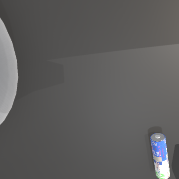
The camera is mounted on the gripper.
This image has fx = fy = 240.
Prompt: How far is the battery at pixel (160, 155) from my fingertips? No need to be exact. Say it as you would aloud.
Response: fifteen centimetres

